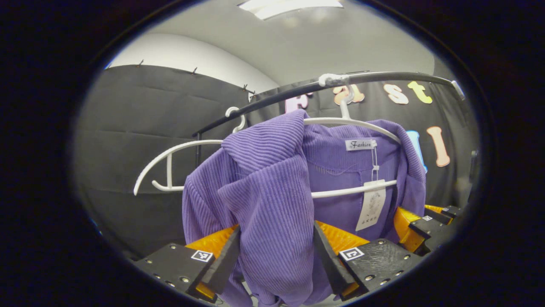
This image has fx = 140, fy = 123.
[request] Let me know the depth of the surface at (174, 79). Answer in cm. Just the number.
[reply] 71.2
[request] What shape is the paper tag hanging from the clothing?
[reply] The hanging tag is rectangular.
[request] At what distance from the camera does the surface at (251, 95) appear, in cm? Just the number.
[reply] 131.5
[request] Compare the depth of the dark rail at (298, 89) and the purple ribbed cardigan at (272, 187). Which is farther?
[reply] dark rail
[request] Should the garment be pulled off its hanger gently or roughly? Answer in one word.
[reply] Gently
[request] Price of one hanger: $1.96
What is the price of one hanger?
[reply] One hanger costs $1.96.
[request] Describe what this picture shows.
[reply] A purple ribbed garment with a tag hangs with white hangers near a dark rail, with black and orange gripper fingers around its lower part and a black backdrop with colourful letters behind.
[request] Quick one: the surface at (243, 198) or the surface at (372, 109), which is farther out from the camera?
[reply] surface at (372, 109)
